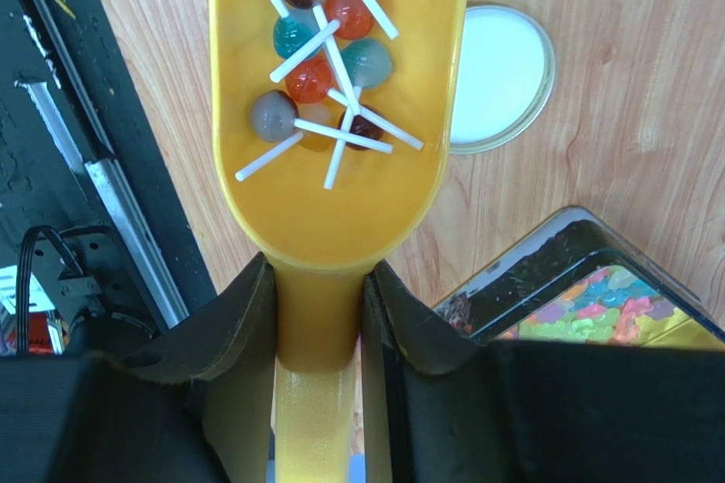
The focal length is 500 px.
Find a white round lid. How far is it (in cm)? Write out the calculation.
Position in the image: (501, 78)
Opposite edges: (497, 147), (514, 9)
Apparent size = √((514 - 497)² + (147 - 9)²) = 139 px
Real size ≈ 8.0 cm
Distance = focal length · real size / apparent size = 500 · 8.0 / 139 = 28.8 cm
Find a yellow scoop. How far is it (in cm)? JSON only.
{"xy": [338, 194], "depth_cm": 12.1}
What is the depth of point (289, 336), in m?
0.125
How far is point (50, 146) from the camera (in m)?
0.300
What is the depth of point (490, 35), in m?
0.260
